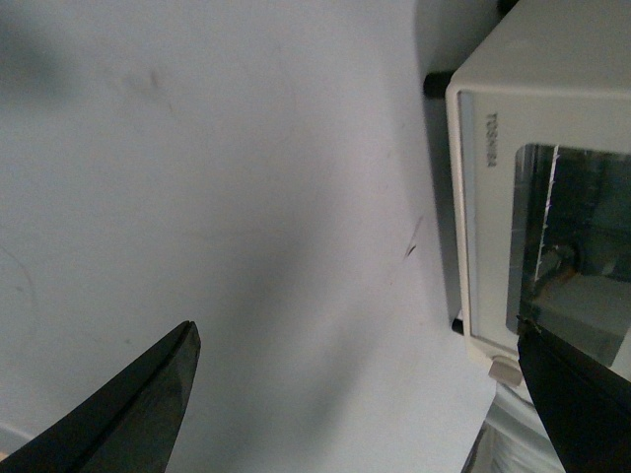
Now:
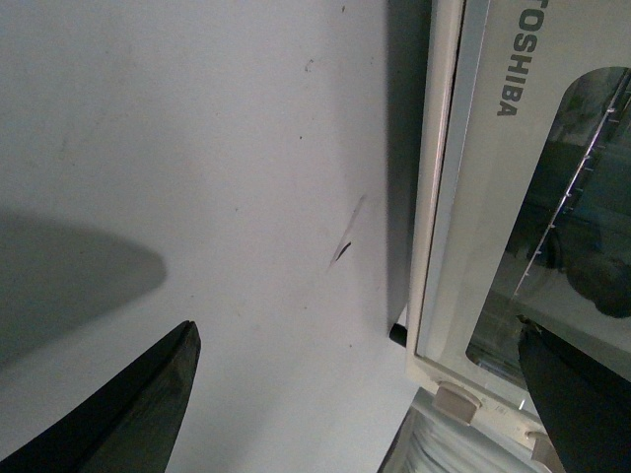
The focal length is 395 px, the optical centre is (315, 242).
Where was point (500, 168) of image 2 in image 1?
[496, 193]
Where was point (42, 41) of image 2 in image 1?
[315, 166]
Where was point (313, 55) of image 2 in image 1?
[391, 149]
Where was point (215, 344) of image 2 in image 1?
[350, 291]
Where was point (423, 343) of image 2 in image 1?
[475, 323]
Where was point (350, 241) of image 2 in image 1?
[415, 244]
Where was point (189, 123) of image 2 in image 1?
[347, 185]
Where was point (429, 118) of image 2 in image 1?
[453, 170]
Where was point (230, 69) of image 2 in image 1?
[360, 163]
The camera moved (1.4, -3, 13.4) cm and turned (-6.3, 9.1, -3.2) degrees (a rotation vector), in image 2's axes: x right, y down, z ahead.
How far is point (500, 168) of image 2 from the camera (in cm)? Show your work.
Match in image 1: (496, 193)
Lens distortion: small
Corrected for the turn = (496, 193) rotated by (6.3, -9.1, 3.2) degrees = (431, 160)
Parallax in x = 431 − 500 = -69 px
Pixels from centre = 431 − 315 = 116 px
Depth = (focal length × move right − pixels from centre × move ahead) ÷ parallax = (395 × 1.4 − 116 × 13.4) ÷ (-69) = (553 − 1554.4) ÷ (-69) = -1001.4 ÷ (-69) = 14.5 cm
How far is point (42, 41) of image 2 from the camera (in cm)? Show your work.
Match in image 1: (315, 166)
Lens distortion: small
Corrected for the turn = (315, 166) rotated by (6.3, -9.1, 3.2) degrees = (257, 117)
Parallax in x = 257 − 42 = 215 px
Pixels from centre = 257 − 315 = -58 px
Depth = (focal length × move right − pixels from centre × move ahead) ÷ parallax = (395 × 1.4 − (-58) × 13.4) ÷ 215 = (553 − (-777.2)) ÷ 215 = 1330.2 ÷ 215 = 6.2 cm
